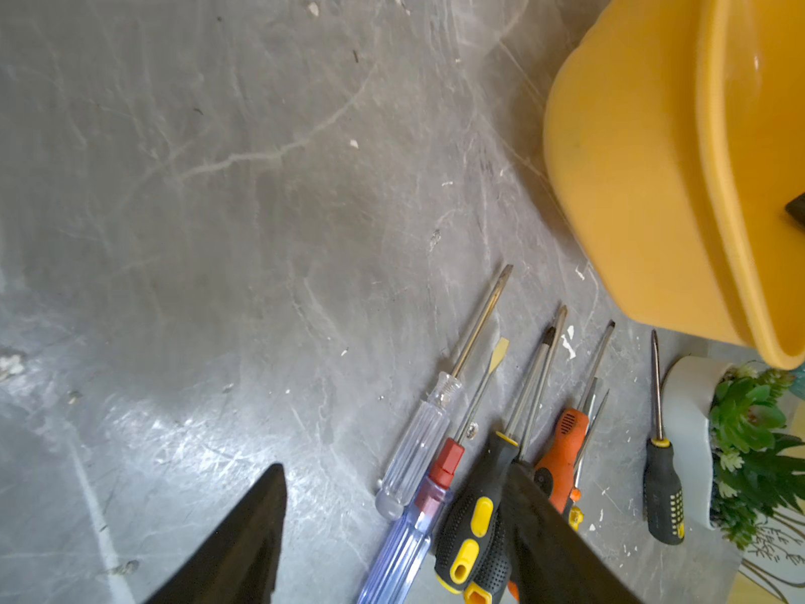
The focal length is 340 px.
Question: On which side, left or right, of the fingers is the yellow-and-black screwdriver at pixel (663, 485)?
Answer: Easy: right.

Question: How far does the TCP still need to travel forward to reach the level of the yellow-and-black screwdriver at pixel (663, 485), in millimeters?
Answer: The yellow-and-black screwdriver at pixel (663, 485) is 139 millimeters ahead.

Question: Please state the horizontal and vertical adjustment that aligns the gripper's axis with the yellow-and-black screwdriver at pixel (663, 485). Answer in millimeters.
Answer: To center the yellow-and-black screwdriver at pixel (663, 485) on the tool axis, the gripper moves 252 millimeters to the right and 199 millimeters down.

